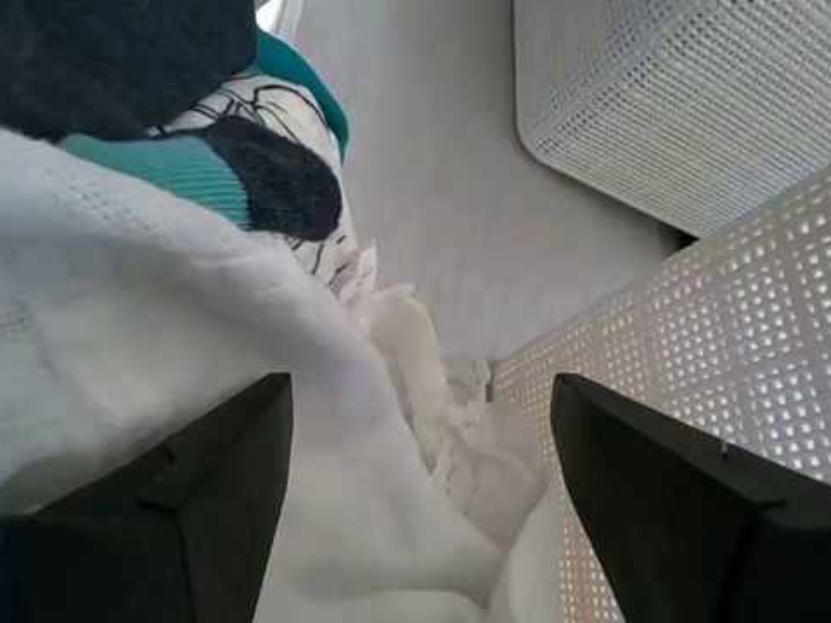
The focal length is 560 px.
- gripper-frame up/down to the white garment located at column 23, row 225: up: 42 millimeters
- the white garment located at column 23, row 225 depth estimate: 66 millimeters
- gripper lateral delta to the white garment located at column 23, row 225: left: 52 millimeters
